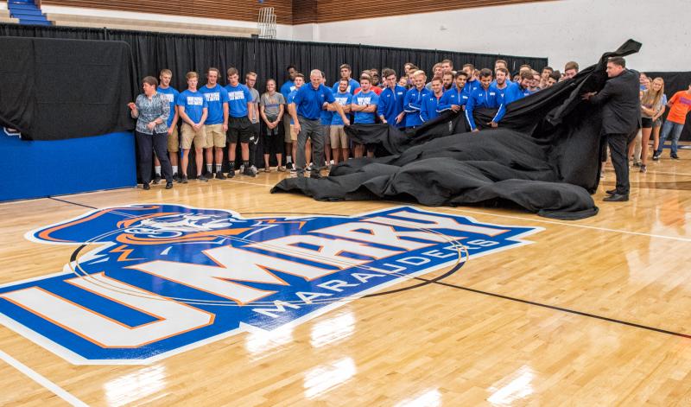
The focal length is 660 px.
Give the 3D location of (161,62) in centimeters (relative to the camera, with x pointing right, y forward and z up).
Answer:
(-305, 1088, 233)

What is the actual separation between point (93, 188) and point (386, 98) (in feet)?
16.4

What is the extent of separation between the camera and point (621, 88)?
8.36m

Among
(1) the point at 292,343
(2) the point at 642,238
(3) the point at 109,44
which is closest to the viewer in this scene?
(1) the point at 292,343

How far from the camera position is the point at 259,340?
3875mm

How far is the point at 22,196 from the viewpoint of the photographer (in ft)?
30.0

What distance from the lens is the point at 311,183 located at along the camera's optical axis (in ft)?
29.7

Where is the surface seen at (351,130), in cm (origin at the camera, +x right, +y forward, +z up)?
(10, 1120, 124)

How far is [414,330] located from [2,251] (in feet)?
14.0

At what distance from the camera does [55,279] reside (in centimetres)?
517

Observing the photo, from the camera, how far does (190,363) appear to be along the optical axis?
11.6ft

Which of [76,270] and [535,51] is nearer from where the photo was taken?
[76,270]

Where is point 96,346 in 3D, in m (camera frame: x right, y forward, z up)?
(-1.43, 3.79, -0.83)

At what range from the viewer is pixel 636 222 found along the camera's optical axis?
732cm

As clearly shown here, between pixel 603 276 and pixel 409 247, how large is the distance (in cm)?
173

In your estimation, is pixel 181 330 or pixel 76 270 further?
pixel 76 270

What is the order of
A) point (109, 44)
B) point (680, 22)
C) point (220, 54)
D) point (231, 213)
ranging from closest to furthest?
point (231, 213)
point (109, 44)
point (220, 54)
point (680, 22)

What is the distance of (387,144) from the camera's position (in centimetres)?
1097

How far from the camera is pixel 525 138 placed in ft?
31.6

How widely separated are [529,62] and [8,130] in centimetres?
1362

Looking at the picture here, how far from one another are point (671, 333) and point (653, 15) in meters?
15.3

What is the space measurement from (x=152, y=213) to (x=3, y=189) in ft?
8.37

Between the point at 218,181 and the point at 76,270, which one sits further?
the point at 218,181
